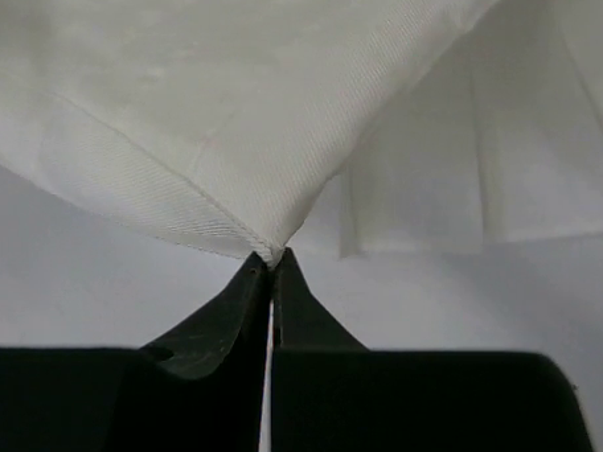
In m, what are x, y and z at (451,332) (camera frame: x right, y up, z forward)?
(0.086, -0.061, 0.303)

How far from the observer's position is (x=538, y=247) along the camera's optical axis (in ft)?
0.913

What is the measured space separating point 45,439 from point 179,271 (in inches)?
13.00

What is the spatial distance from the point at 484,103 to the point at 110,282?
277 mm

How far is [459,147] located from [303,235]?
105 mm

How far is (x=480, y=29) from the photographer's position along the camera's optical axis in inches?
10.09

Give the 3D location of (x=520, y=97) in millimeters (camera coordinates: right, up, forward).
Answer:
(113, 67, 264)

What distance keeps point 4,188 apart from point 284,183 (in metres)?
0.328

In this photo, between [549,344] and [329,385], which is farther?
[549,344]

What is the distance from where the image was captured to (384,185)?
29.7 centimetres

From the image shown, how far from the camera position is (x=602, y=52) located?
0.817 feet

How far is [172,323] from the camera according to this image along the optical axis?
364 millimetres

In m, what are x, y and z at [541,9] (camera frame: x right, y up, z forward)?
(0.119, 0.107, 0.249)

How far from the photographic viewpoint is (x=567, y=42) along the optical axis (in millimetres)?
252

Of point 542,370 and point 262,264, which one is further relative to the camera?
point 262,264

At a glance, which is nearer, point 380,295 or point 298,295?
point 298,295

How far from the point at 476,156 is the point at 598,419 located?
156mm

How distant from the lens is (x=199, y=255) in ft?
1.136

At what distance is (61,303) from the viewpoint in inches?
15.49

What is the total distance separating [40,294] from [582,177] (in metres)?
0.378

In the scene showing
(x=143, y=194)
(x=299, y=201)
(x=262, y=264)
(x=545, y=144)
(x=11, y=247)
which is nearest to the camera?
(x=262, y=264)

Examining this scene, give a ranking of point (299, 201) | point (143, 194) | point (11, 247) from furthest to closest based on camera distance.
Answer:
1. point (11, 247)
2. point (143, 194)
3. point (299, 201)

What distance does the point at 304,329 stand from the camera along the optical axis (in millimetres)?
88
